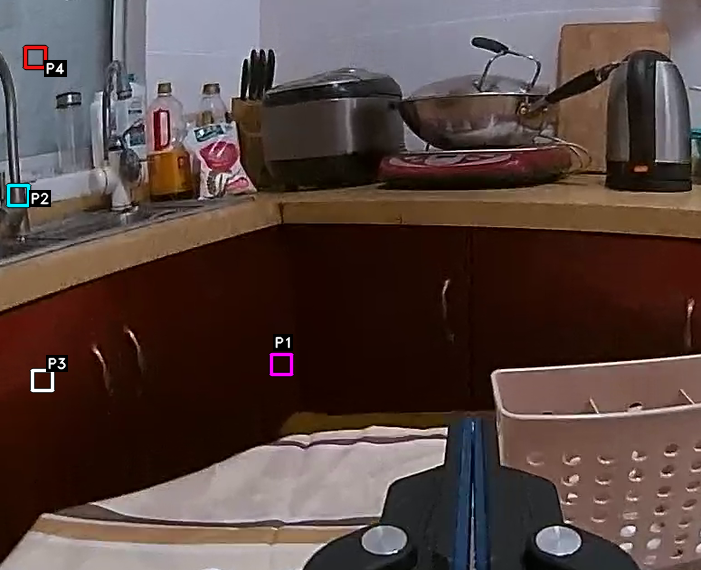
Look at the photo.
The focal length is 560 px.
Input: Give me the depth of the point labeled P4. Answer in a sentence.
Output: The point labeled P4 appears at a camera distance of 125.8 cm.
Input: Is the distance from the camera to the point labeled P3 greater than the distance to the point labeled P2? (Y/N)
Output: N
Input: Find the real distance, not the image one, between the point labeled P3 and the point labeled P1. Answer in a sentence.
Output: The Euclidean distance from the point labeled P3 to the point labeled P1 measures 48.9 cm.
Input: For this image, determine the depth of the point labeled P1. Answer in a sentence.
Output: From the lens, the point labeled P1 is about 103.0 cm away.
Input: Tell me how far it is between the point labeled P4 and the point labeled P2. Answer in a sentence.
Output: As the crow flies, the point labeled P4 to the point labeled P2 is 55.6 cm.
